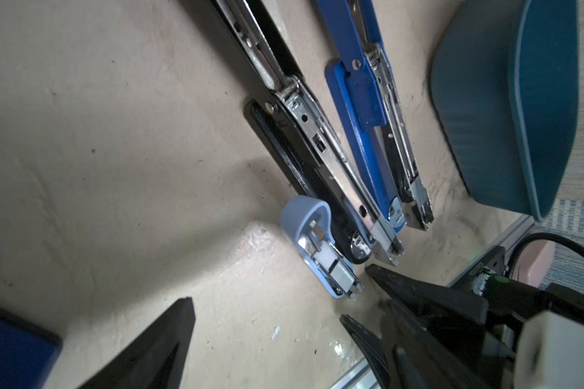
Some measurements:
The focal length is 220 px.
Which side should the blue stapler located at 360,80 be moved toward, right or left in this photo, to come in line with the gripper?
left
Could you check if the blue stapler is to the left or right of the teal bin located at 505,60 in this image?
left
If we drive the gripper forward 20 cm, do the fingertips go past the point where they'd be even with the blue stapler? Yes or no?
yes
